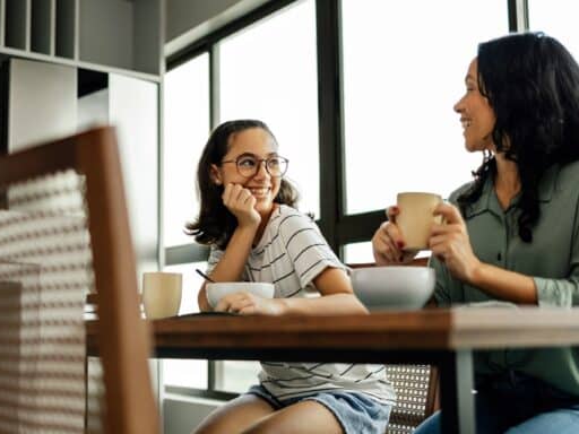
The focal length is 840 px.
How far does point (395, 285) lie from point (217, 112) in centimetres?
287

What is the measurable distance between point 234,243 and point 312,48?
5.39 ft

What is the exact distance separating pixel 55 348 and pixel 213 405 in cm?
276

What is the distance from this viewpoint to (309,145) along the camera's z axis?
3.29m

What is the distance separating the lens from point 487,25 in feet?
8.39

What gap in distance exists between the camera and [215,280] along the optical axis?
70.6 inches

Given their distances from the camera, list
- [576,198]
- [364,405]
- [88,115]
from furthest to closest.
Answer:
[88,115], [364,405], [576,198]

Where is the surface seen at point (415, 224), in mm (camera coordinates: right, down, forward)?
(179, 10, 1198)

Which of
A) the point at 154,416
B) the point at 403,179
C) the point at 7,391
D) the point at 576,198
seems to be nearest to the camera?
the point at 154,416

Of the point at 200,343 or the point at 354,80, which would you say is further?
the point at 354,80

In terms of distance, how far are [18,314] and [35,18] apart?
2.95 meters

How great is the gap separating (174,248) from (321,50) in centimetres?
123

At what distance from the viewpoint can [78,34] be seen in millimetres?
3598

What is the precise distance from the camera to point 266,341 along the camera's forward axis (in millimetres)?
773

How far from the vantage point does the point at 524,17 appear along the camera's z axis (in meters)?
2.40

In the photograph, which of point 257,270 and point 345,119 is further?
point 345,119

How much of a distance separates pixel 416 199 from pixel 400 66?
1792mm

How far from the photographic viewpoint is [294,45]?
11.2ft

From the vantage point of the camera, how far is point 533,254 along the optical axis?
1.38 metres

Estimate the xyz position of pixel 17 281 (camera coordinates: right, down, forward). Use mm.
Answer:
(-249, 59, 774)

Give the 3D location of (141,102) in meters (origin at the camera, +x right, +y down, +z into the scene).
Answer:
(-0.63, -0.49, 3.60)

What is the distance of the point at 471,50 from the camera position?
2.63m

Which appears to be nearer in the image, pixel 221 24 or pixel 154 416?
pixel 154 416
